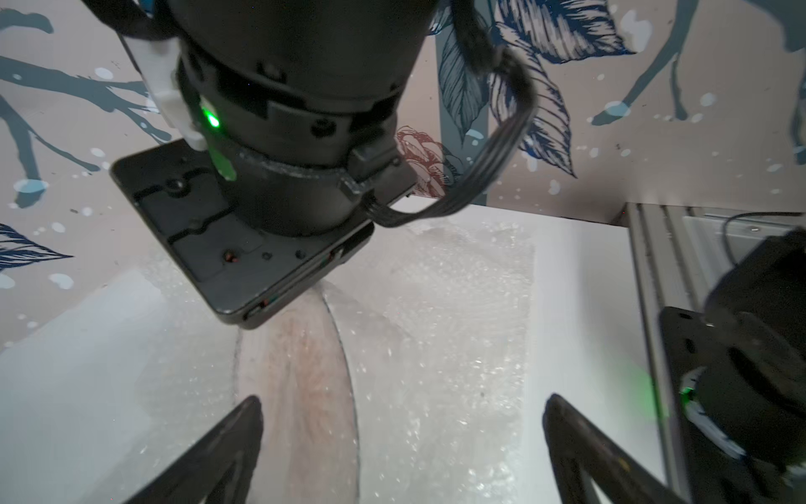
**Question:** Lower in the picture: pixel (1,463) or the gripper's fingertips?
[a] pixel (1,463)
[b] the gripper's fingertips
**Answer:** a

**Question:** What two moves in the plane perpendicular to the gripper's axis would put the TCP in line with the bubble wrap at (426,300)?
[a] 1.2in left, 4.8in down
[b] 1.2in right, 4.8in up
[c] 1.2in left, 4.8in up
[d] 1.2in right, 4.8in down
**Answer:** d

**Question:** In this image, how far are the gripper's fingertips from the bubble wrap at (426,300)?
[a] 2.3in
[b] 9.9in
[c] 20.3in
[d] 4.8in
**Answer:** b

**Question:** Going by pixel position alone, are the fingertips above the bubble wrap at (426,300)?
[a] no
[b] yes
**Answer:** a

